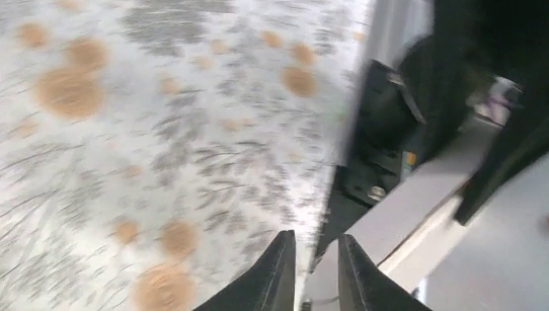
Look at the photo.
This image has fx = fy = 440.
Q1. Quick one: depth of the spot at pixel (x=193, y=298)?
A1. 32.8 cm

Q2. Next: the spot at pixel (x=472, y=289) or the spot at pixel (x=367, y=304), which is closer to the camera?
A2. The spot at pixel (x=367, y=304)

Q3. Depth order question: does the spot at pixel (x=71, y=153) come after the spot at pixel (x=403, y=102) going away from the camera? (Y/N)
A3. N

